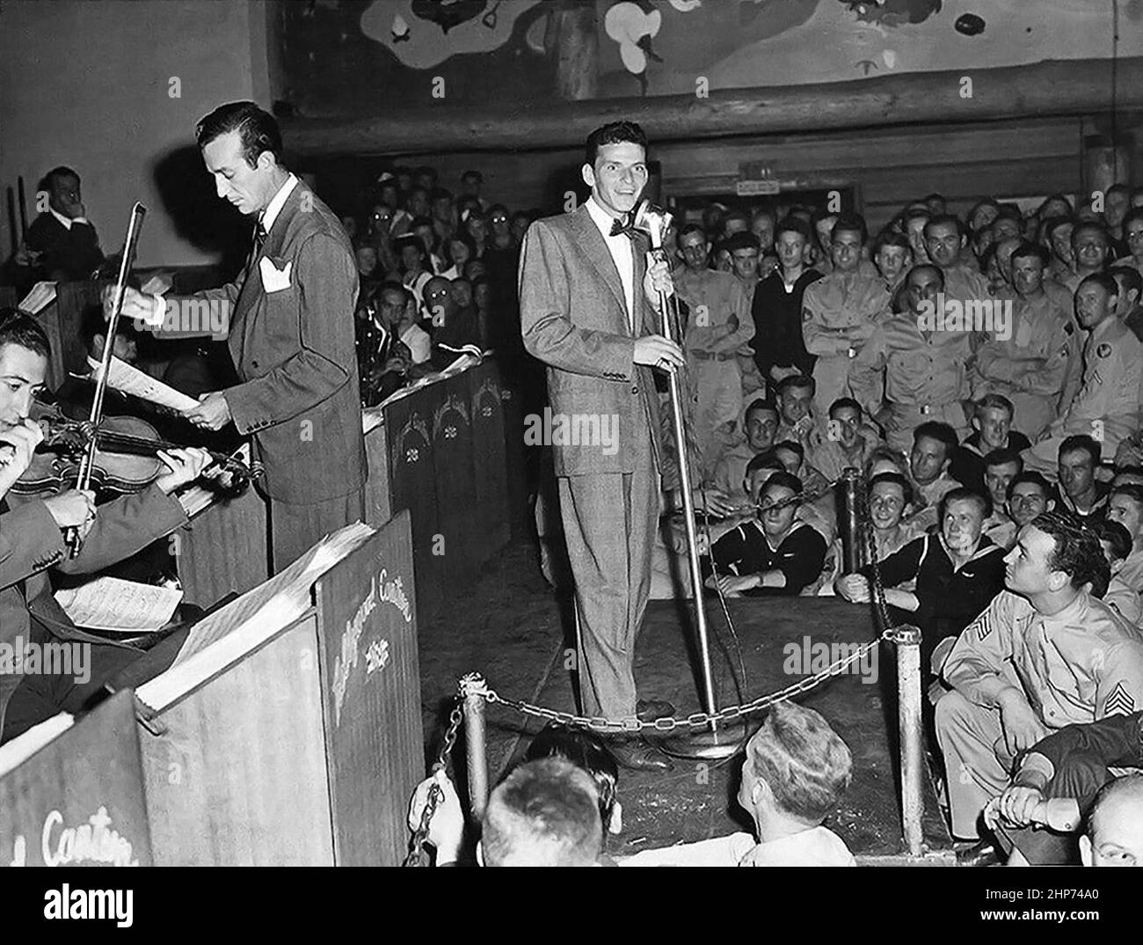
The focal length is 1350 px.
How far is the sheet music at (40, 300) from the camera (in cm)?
621.7
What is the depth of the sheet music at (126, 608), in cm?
365.4
